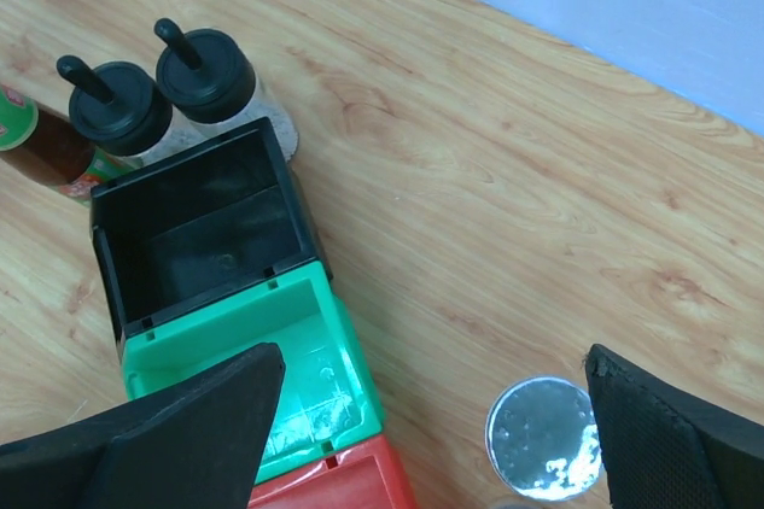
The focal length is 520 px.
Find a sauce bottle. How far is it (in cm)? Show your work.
Pixel: (15, 126)
Edges: (2, 160), (40, 105)
Apparent span = sqrt((40 - 2)^2 + (160 - 105)^2) = 67 px
Physical span: about 4.4 cm
Depth = focal length * physical span / apparent span = 520 * 4.4 / 67 = 34.1 cm
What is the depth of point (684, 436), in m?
0.083
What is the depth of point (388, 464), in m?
0.313
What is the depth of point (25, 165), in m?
0.349
